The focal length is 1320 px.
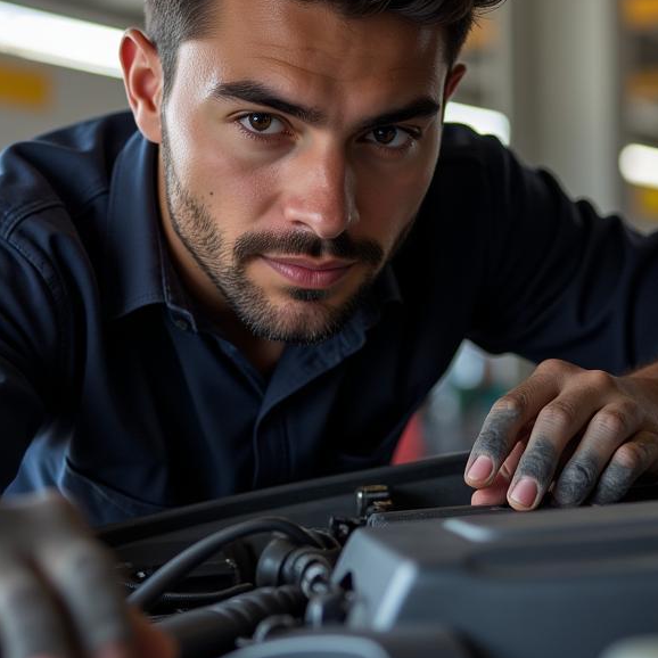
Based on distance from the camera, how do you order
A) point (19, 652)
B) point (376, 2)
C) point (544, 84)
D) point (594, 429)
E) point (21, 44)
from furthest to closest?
point (21, 44) → point (544, 84) → point (376, 2) → point (594, 429) → point (19, 652)

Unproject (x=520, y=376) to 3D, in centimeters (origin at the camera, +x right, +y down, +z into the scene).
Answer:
(80, 20, 549)

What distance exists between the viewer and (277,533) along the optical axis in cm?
108

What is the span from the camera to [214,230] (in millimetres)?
1389

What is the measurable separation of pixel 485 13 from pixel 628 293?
427 millimetres

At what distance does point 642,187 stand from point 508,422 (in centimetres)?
1394

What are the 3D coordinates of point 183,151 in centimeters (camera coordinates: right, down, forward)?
(-15, -19, 139)

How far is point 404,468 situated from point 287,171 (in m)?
0.32

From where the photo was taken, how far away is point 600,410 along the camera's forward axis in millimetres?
1109

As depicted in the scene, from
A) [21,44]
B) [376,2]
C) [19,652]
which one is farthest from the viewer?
[21,44]

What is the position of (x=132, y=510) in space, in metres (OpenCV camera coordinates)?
(-0.23, 0.21, 1.51)

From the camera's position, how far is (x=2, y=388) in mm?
1248

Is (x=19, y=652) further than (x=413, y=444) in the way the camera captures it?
No

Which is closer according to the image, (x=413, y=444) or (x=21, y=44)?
(x=413, y=444)

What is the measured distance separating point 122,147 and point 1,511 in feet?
3.82

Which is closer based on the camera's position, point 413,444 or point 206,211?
point 206,211

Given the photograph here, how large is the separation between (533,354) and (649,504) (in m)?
1.09

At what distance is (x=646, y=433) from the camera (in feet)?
3.73

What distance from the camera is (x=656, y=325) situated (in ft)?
5.79

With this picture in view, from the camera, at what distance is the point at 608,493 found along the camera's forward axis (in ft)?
3.50

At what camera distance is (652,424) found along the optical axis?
1.15 m

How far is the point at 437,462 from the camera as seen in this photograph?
1.25 meters

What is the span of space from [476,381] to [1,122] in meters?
3.25
